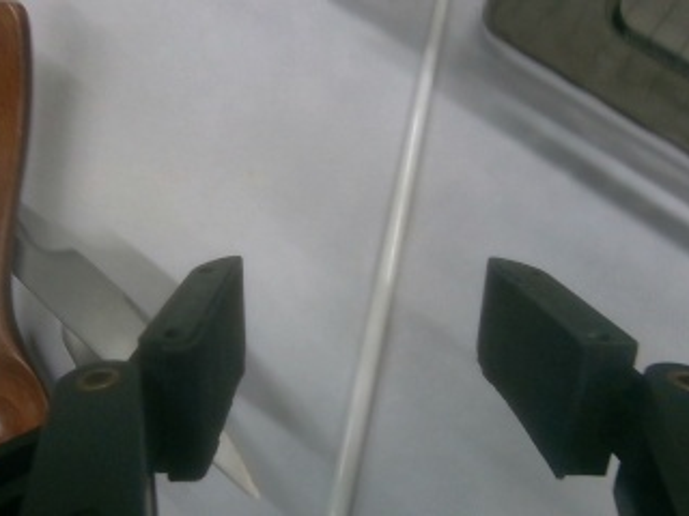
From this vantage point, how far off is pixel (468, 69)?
16.3 centimetres
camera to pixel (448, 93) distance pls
16.2 centimetres
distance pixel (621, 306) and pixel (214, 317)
12.9 centimetres
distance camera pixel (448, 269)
15.5 centimetres
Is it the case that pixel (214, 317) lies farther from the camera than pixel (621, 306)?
no
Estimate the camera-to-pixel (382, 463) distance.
15.0 centimetres
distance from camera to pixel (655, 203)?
15.2 centimetres
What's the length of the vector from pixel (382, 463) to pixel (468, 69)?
13.4 centimetres
